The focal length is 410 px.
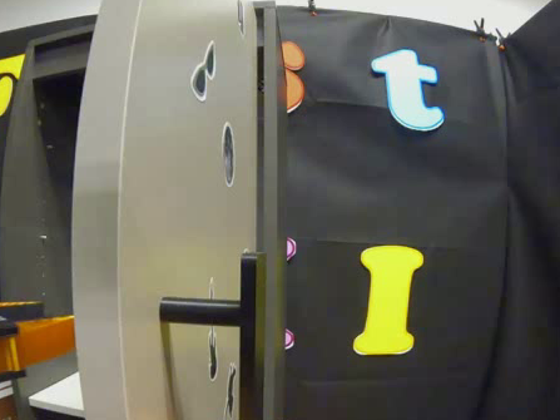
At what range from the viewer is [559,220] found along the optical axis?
69.6 cm

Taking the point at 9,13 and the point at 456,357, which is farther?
the point at 9,13

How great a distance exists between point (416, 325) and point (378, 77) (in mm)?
690

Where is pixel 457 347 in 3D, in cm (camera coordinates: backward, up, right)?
(-87.0, -37.3, 44.8)

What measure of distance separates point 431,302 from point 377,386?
0.27m

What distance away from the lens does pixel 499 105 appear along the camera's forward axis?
3.015 ft

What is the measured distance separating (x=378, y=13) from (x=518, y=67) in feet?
1.36

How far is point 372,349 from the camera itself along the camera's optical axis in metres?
0.87

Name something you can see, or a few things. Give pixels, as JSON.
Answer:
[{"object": "door", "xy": [147, 199]}]

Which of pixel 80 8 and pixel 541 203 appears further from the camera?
pixel 80 8

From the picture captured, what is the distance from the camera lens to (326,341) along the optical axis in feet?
2.87

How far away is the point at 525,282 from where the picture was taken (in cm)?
79.3

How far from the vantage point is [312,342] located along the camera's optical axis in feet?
2.86

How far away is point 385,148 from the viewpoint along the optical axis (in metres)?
0.92

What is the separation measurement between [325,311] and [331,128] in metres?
0.48

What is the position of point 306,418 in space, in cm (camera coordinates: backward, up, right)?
(-85.3, -56.9, 7.3)

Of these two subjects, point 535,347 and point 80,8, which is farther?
point 80,8

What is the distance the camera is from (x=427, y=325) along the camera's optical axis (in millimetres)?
878
